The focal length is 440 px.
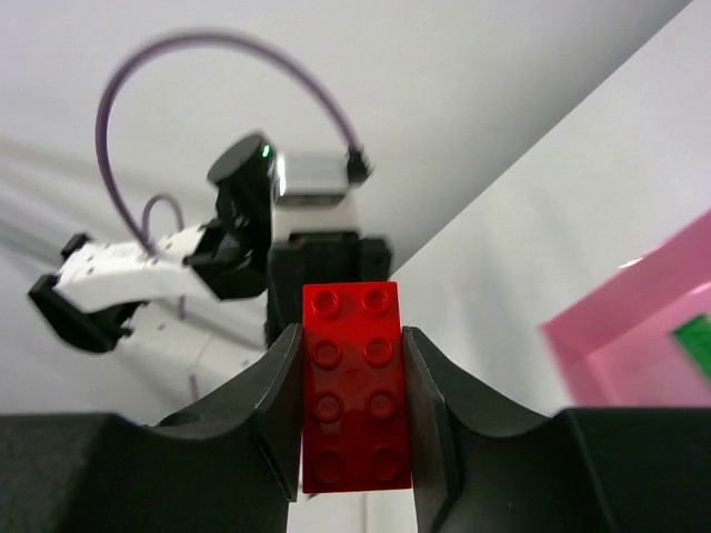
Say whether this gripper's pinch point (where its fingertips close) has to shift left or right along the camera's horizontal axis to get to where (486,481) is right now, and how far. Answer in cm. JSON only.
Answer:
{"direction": "right", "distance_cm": 1.8}

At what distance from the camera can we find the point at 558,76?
2.235ft

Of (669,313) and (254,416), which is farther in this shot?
(669,313)

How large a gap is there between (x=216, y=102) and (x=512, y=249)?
513 mm

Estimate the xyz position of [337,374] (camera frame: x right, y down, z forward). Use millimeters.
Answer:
(-8, 31, 132)

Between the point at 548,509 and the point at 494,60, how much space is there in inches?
29.13

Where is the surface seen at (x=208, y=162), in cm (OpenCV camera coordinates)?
(-27.3, -19.2, 76.5)

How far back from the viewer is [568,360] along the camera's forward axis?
369mm

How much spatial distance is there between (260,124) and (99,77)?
263mm

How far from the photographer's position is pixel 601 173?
521mm

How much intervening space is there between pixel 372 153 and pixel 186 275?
460 millimetres

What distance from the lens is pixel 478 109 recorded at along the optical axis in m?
0.719

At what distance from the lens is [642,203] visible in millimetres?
454

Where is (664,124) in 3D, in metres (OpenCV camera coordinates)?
(0.334, -0.163, 0.479)

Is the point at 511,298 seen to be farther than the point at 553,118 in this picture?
No

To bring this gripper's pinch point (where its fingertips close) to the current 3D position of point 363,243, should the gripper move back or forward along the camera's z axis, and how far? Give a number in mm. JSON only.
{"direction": "forward", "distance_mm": 131}

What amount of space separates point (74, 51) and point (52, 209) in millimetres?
343

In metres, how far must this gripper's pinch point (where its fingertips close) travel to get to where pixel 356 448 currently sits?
0.037

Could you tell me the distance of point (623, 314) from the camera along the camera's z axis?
37.8 centimetres

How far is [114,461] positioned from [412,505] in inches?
21.21

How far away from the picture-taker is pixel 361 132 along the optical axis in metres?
0.748

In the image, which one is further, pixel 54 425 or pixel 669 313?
pixel 669 313

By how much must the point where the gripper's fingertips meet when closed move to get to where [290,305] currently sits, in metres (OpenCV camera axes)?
(-0.042, -0.001, 0.122)

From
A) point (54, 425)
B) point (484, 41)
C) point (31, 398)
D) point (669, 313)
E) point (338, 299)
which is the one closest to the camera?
point (54, 425)

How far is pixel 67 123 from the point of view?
0.746 meters

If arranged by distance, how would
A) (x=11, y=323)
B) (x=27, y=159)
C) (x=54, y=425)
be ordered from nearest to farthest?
1. (x=54, y=425)
2. (x=27, y=159)
3. (x=11, y=323)

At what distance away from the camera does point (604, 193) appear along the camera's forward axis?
50.2cm
